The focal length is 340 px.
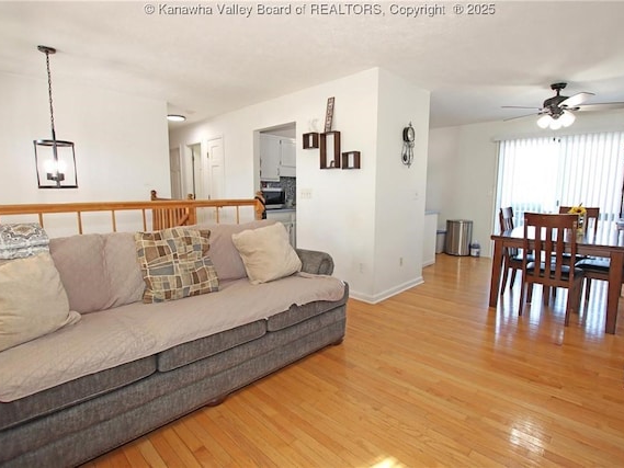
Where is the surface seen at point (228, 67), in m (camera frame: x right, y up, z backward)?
(-0.82, 1.64, -3.38)

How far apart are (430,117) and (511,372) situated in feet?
14.8

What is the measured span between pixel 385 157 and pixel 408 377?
224cm

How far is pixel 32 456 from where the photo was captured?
133 centimetres

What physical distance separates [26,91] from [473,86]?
195 inches

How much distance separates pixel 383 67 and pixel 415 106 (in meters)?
0.82

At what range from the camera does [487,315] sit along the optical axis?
3297 millimetres

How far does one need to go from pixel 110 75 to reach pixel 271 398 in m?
3.68

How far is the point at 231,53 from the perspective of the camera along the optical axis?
3.02m

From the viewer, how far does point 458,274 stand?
4907 mm

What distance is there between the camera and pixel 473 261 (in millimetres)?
5812

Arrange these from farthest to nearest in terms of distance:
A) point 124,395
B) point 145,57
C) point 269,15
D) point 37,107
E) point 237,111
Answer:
point 237,111, point 37,107, point 145,57, point 269,15, point 124,395

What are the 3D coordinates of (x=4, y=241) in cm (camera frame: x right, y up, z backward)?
(-157, -4, -178)

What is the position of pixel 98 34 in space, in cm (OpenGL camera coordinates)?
(-167, 156, -271)

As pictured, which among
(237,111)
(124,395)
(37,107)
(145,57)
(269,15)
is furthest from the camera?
(237,111)

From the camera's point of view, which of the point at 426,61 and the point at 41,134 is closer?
the point at 426,61

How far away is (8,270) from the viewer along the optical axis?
157cm

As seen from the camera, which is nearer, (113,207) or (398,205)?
(113,207)

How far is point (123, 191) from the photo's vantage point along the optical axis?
4520 mm

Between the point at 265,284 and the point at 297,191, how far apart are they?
6.84ft

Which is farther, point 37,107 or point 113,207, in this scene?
point 37,107

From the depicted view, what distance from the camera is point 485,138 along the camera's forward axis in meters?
6.05

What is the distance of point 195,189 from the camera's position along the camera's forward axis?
6.56 metres
